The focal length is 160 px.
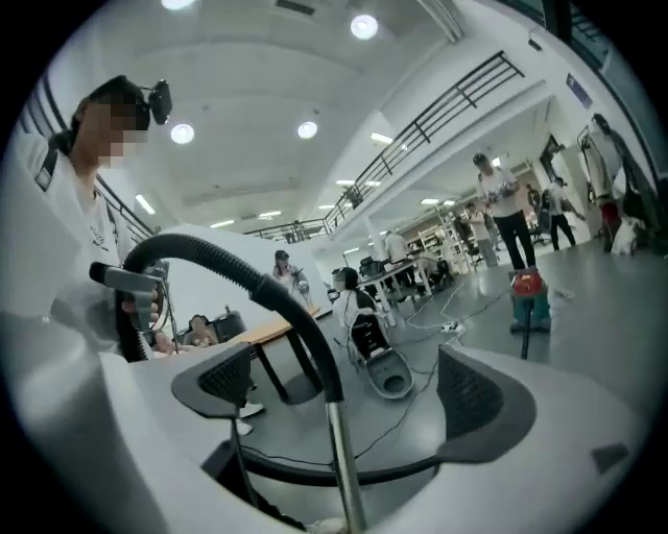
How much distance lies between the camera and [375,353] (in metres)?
1.279

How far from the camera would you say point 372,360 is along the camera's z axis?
4.046 feet

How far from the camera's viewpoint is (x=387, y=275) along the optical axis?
7.615ft

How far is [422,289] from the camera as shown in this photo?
10.709ft

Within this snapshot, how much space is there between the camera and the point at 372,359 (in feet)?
4.035
